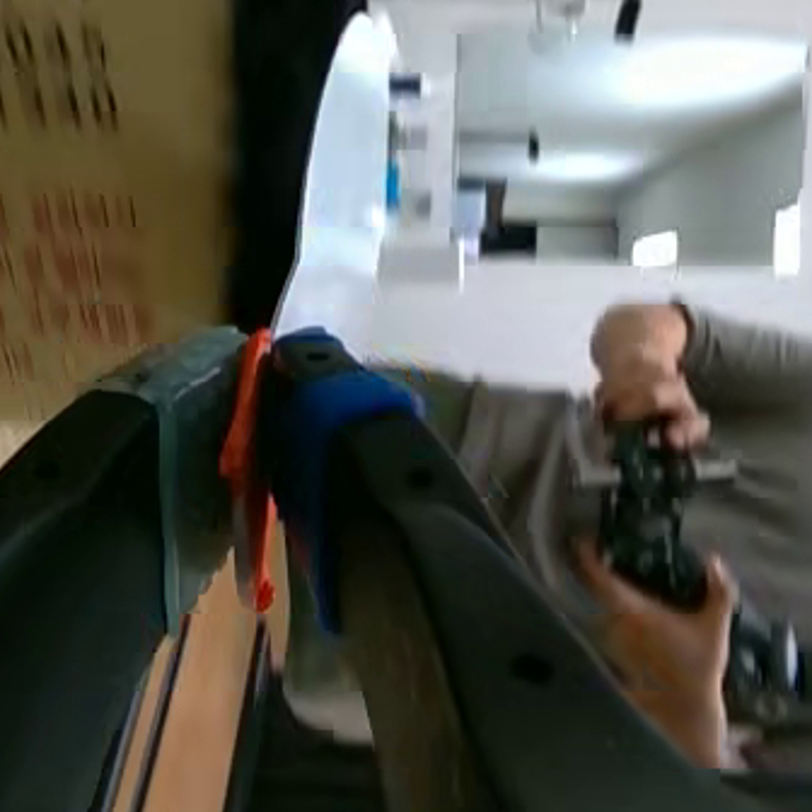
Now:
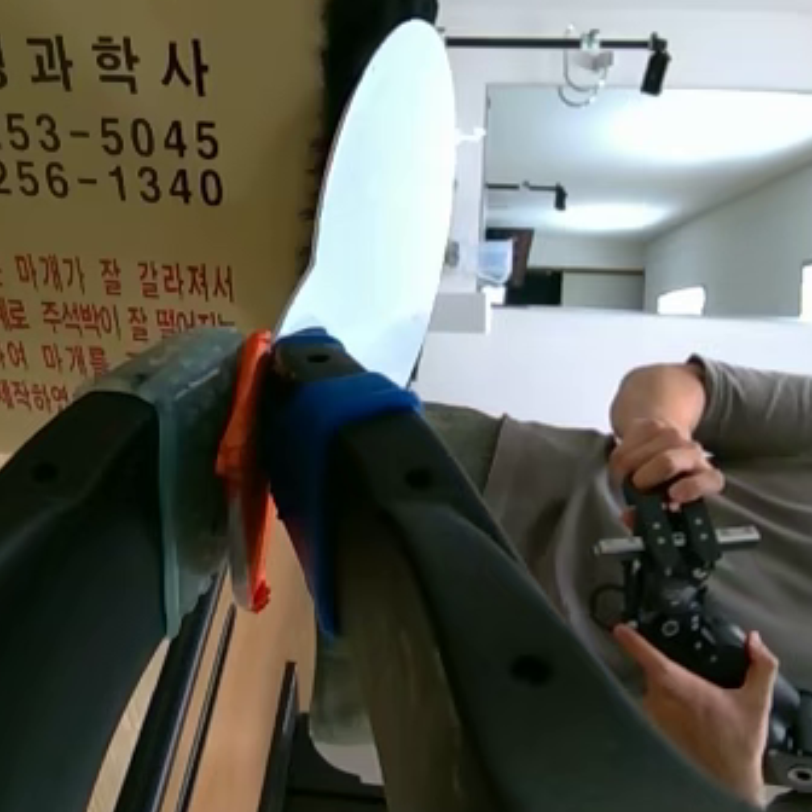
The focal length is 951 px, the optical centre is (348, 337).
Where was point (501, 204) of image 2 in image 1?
[474, 154]
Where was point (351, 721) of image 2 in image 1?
[331, 682]
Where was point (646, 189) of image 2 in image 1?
[620, 136]
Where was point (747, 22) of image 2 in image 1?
out of view
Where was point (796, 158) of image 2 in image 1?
[770, 102]
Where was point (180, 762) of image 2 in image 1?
[144, 719]
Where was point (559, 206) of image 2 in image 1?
[532, 155]
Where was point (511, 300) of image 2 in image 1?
[485, 250]
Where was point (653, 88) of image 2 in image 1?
[626, 33]
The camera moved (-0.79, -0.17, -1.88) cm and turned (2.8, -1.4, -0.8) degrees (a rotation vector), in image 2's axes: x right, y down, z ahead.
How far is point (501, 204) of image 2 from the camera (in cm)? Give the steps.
In image 1: (474, 154)
Lens distortion: small
Corrected for the turn = (474, 154) rotated by (-2.8, 1.4, 0.8) degrees = (499, 203)
Disparity in x = 499 - 501 = -2 px, too small to triangulate
Estimated depth ≈ 288.3 cm
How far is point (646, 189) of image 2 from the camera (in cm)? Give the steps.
In image 1: (620, 136)
Lens distortion: small
Corrected for the turn = (620, 136) rotated by (-2.8, 1.4, 0.8) degrees = (645, 187)
Disparity in y = 187 - 189 = -2 px, too small to triangulate
Estimated depth ≈ 278.6 cm
